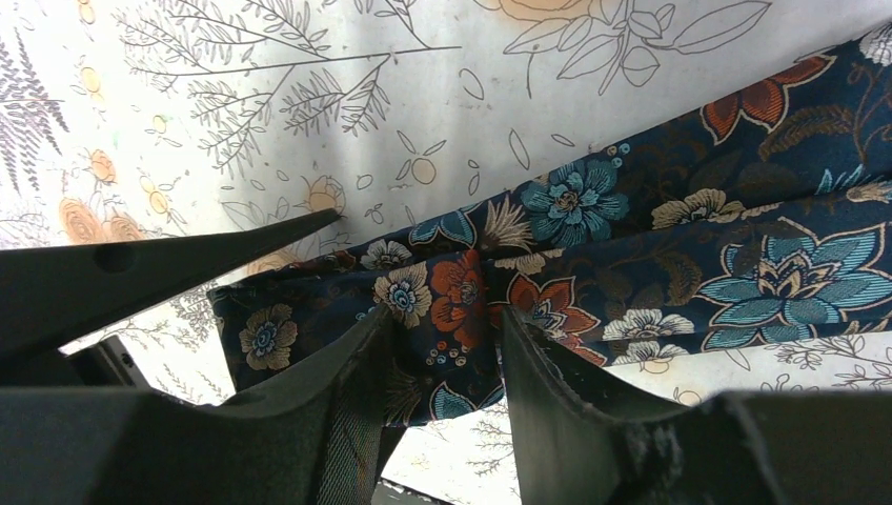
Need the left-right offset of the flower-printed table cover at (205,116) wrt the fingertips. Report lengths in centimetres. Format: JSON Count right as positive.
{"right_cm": -10.1}
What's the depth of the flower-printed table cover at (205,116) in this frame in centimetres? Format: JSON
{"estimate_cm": 18.8}
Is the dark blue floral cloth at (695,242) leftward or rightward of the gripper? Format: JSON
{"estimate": "right"}
